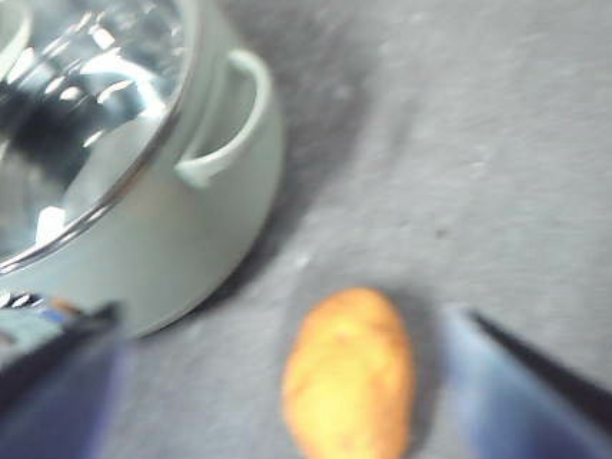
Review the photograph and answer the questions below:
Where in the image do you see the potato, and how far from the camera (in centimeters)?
(349,385), 31.1 centimeters

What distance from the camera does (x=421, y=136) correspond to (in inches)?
16.35

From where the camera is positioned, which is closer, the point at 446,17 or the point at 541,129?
the point at 541,129

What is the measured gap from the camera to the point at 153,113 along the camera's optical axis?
462mm

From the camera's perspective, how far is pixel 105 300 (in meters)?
0.35

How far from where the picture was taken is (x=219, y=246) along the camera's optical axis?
37.1cm

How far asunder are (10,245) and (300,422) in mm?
244

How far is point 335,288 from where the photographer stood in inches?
15.54

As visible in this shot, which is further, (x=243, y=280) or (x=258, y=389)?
(x=243, y=280)

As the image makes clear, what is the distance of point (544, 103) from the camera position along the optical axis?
0.40 meters

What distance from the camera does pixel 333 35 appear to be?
47.5cm

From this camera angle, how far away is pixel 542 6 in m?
0.42

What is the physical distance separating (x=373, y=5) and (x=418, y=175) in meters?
0.15

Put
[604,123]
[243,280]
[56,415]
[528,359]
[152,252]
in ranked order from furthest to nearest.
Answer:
[243,280] → [604,123] → [152,252] → [528,359] → [56,415]

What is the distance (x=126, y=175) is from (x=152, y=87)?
0.572 ft

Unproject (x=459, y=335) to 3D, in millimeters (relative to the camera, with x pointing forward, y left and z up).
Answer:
(138, -32, -22)

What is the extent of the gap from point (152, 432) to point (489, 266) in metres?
0.22

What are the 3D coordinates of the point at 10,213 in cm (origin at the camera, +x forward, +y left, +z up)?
(44.6, 20.6, 1.1)

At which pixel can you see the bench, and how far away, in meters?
[561,66], 0.402 meters
